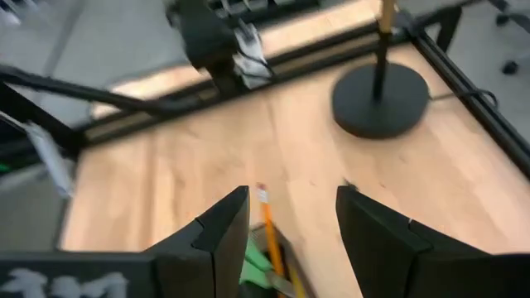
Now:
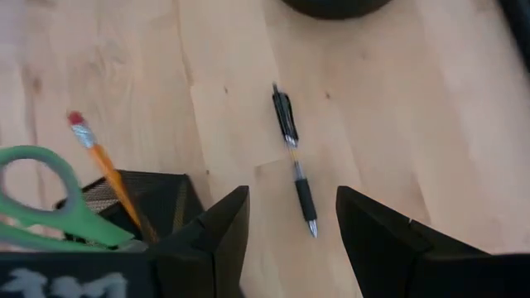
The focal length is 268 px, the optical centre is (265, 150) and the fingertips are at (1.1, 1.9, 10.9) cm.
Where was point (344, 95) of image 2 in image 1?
[394, 185]
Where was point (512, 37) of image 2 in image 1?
[499, 148]
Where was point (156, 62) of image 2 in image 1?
[263, 167]
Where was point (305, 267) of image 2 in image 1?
out of view
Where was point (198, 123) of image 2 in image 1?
[293, 205]
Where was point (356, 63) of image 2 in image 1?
[399, 165]
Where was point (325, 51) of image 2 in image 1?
[376, 158]
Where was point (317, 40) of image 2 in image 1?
[369, 152]
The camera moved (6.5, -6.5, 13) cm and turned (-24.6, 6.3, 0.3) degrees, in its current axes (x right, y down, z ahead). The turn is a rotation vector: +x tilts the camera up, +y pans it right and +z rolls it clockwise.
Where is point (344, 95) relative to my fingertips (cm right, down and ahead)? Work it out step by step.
In image 1: (394, 185)
Lens distortion: small
Corrected for the turn = (394, 185) rotated by (24.6, -6.3, -0.3) degrees = (363, 68)
Shift in y = 68 - 95 = -27 px
Pixels from centre = 68 - 150 = -82 px
Depth = (focal length * move down - pixels from centre * move ahead) / shift = (268 * (-6.5) - (-82) * 13) / (-27) = (-1742 - (-1066)) / (-27) = -676 / (-27) = 25.0 cm
Right of the camera = (x - centre x) * depth / focal length = (344 - 265) * 25.0 / 268 = 7.4 cm
Down from the camera = (y - centre y) * depth / focal length = (95 - 150) * 25.0 / 268 = -5.1 cm
Offset = (right, down, depth) - fingertips = (7.4, -5.1, 25.0) - (1.1, 1.9, 10.9) = (6.3, -7.0, 14.1) cm
Between the fingers? no
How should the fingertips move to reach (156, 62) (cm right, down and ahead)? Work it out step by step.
In image 1: (263, 167)
Lens distortion: small
Corrected for the turn = (263, 167) rotated by (24.6, -6.3, -0.3) degrees = (232, 47)
Shift in x = 232 - 156 = 76 px
Pixels from centre = 232 - 265 = -33 px
Depth = (focal length * move right - pixels from centre * move ahead) / shift = (268 * 6.5 - (-33) * 13) / 76 = (1742 - (-429)) / 76 = 2171 / 76 = 28.6 cm
Right of the camera = (x - centre x) * depth / focal length = (156 - 265) * 28.6 / 268 = -11.6 cm
Down from the camera = (y - centre y) * depth / focal length = (62 - 150) * 28.6 / 268 = -9.4 cm
Offset = (right, down, depth) - fingertips = (-11.6, -9.4, 28.6) - (1.1, 1.9, 10.9) = (-12.7, -11.3, 17.7) cm
Between the fingers? no
